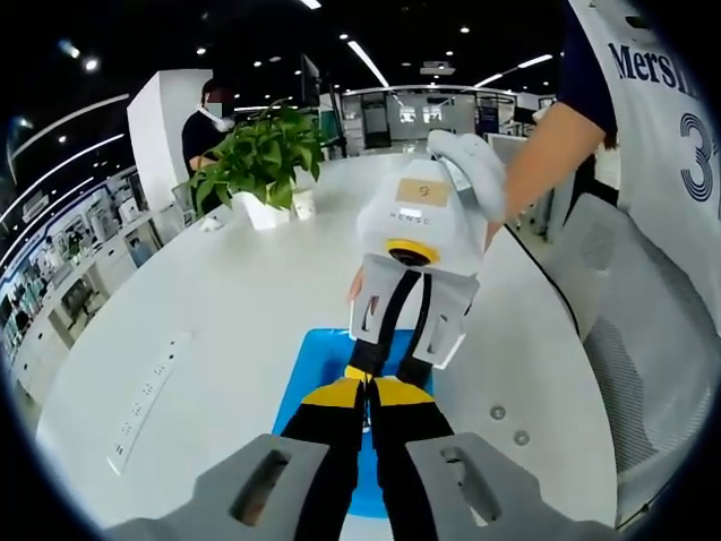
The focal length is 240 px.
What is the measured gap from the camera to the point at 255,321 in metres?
0.329

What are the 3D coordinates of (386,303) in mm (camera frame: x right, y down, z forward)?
(18, 24, 168)

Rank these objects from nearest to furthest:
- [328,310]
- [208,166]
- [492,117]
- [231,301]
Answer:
[328,310], [231,301], [208,166], [492,117]

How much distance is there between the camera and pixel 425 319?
15.5cm

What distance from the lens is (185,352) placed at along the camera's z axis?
281 mm

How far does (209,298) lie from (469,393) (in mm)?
448

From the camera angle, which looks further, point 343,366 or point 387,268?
point 343,366

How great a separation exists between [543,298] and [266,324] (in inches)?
16.30

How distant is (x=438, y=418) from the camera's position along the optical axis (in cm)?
7.0

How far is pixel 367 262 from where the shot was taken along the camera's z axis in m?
0.178

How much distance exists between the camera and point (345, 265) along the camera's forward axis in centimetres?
42.3

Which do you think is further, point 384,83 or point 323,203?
point 384,83

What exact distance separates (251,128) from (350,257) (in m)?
0.437

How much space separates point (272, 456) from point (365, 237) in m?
0.108

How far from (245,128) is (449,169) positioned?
24.26 inches

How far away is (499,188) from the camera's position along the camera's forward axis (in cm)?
10.1

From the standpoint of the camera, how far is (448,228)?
102 millimetres

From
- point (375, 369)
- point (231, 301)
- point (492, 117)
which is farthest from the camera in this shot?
point (492, 117)

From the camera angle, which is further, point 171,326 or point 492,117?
point 492,117

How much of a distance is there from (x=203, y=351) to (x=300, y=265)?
0.238 meters

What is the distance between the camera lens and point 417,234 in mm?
107

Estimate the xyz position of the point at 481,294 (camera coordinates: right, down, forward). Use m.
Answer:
(0.174, 0.035, 0.313)

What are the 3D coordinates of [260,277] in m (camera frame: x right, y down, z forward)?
(-0.189, 0.014, 0.426)
